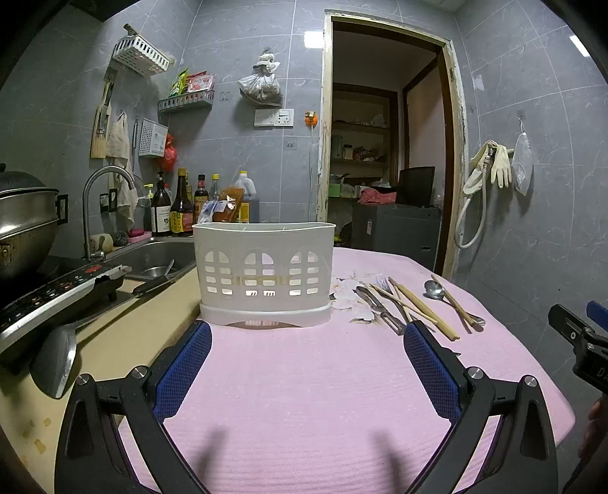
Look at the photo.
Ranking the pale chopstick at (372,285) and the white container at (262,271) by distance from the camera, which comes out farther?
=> the pale chopstick
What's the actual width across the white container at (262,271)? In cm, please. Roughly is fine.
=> 18 cm
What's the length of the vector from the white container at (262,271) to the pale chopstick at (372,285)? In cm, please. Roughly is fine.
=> 25 cm
